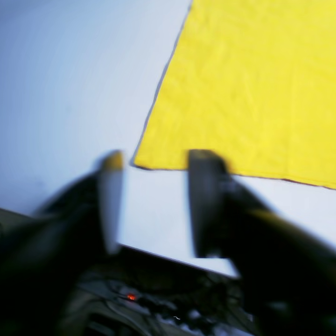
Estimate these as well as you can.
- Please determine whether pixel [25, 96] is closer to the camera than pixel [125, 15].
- yep
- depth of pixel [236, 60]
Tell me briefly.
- From the lens, pixel [236, 60] is about 27.0 cm away.
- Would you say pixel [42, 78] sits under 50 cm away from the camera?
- yep
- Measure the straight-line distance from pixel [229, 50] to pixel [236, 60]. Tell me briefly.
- The 3D distance between pixel [229, 50] and pixel [236, 60] comes to 1.6 cm.
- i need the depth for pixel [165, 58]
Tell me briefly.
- The depth of pixel [165, 58] is 27.5 cm.
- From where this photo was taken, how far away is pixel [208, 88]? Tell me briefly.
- The estimated depth of pixel [208, 88] from the camera is 25.8 cm.
